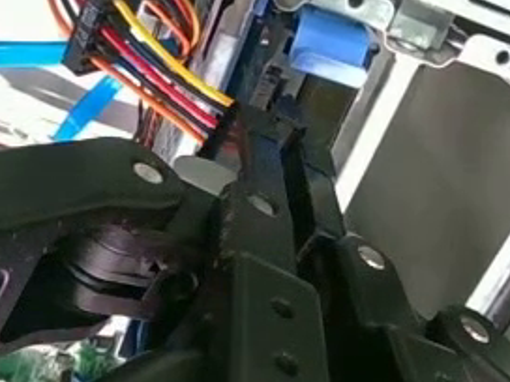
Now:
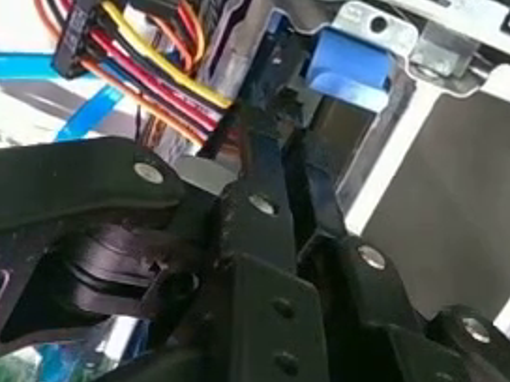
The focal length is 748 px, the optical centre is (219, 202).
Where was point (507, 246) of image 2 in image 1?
[494, 214]
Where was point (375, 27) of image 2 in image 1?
[353, 2]
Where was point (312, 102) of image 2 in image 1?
[296, 79]
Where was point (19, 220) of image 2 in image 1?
on the gripper
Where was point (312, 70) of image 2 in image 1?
[295, 48]
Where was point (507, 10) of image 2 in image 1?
out of view
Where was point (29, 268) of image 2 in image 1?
on the gripper
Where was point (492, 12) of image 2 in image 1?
out of view
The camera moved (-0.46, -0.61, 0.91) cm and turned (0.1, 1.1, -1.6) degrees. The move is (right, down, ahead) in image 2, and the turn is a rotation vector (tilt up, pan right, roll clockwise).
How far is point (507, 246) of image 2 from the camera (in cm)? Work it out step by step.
Same point in image 1: (494, 214)
Lens distortion: small
Corrected for the turn = (494, 214) rotated by (-0.1, -1.1, 1.6) degrees = (477, 223)
Disparity in x = 477 − 507 = -30 px
Pixels from centre = 477 − 219 = 258 px
Depth = (focal length × move right − pixels from centre × move ahead) / disparity = (748 × (-0.46) − 258 × 0.91) / (-30) = (-344.08 − 234.78) / (-30) = -578.86 / (-30) = 19.3 cm
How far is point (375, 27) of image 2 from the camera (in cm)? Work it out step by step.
Same point in image 1: (353, 2)
Lens distortion: small
Corrected for the turn = (353, 2) rotated by (-0.1, -1.1, 1.6) degrees = (344, 8)
Disparity in x = 344 − 375 = -31 px
Pixels from centre = 344 − 219 = 125 px
Depth = (focal length × move right − pixels from centre × move ahead) / disparity = (748 × (-0.46) − 125 × 0.91) / (-31) = (-344.08 − 113.75) / (-31) = -457.83 / (-31) = 14.8 cm
